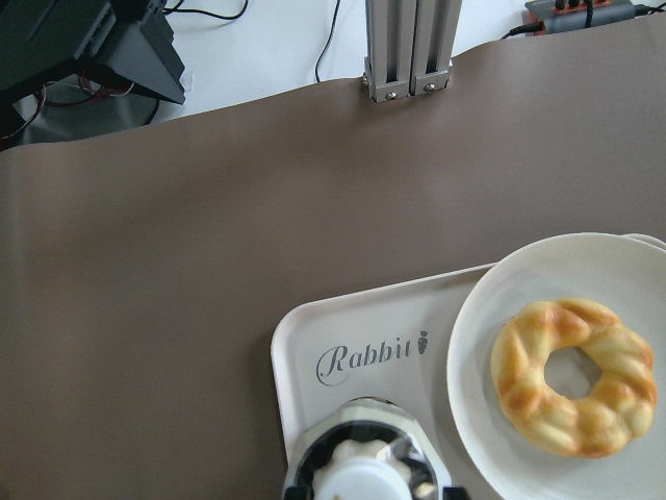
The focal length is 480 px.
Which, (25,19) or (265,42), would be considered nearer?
(25,19)

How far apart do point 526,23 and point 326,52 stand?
217 mm

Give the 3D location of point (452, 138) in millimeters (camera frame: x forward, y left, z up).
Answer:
(401, -98, 92)

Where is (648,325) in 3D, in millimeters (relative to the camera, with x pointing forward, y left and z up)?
(340, -223, -55)

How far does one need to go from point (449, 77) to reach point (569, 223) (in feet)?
0.504

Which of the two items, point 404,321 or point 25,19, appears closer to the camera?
point 404,321

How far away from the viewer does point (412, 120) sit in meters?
0.409

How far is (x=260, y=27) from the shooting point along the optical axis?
0.569m

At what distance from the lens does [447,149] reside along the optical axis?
1.309 feet

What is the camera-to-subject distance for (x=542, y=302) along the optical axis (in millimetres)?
334

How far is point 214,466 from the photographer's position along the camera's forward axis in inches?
13.92

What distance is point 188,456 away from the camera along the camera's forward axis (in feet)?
1.172

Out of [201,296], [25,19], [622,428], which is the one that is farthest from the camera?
[25,19]

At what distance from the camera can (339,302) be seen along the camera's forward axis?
1.212 feet

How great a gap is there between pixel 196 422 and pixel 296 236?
6.35 inches

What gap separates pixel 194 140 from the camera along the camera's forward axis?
0.427m

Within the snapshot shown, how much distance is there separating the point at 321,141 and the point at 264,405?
22.0 cm

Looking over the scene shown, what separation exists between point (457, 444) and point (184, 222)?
0.903 feet

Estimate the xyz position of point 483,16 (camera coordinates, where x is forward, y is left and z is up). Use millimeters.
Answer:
(522, -162, 252)

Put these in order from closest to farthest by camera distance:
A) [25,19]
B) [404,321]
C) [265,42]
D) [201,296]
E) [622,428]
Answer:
[622,428] → [404,321] → [201,296] → [25,19] → [265,42]

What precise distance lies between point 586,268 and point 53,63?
1.564 feet

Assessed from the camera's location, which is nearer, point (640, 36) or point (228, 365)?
point (228, 365)

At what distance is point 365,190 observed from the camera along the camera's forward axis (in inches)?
15.64
